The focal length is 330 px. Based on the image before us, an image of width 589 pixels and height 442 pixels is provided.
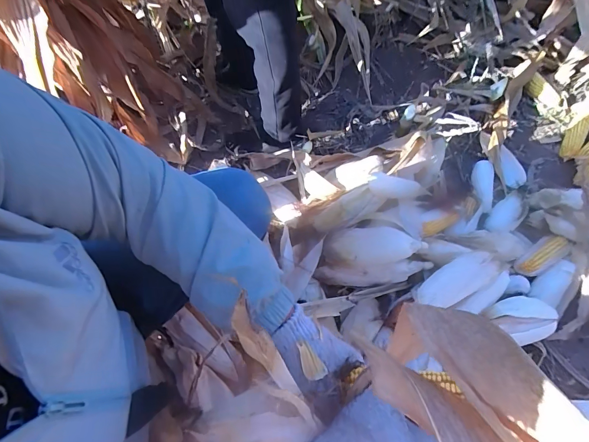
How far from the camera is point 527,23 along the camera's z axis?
3.878 ft

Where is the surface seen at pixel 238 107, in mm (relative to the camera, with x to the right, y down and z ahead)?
(-173, -351, 1020)

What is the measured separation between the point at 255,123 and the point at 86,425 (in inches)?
36.09

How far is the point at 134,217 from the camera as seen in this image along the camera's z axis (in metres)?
0.316

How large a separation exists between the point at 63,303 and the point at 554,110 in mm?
1364

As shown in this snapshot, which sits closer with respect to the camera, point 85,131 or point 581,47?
point 85,131

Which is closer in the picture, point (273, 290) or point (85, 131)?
point (85, 131)

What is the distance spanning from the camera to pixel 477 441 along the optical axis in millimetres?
147

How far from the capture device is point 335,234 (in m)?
0.804

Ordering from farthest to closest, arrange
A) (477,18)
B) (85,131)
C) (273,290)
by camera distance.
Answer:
(477,18) > (273,290) > (85,131)

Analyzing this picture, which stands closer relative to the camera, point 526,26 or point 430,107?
point 430,107

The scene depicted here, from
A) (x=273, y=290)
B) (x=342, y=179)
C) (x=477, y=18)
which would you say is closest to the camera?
(x=273, y=290)

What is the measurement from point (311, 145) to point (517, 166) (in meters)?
0.619

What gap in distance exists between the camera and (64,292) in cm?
21.6

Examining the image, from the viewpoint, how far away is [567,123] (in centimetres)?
104.7

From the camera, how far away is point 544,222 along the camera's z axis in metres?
0.829

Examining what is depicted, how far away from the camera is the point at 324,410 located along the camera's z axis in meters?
0.347

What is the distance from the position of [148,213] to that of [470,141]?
3.234 feet

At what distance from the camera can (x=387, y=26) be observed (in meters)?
1.146

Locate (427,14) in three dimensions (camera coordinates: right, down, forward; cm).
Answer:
(48.7, -75.5, 120.4)

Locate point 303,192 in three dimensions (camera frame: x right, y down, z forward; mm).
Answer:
(24, -73, 843)

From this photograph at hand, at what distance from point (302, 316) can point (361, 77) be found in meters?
0.972

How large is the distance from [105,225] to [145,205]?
3.8 cm
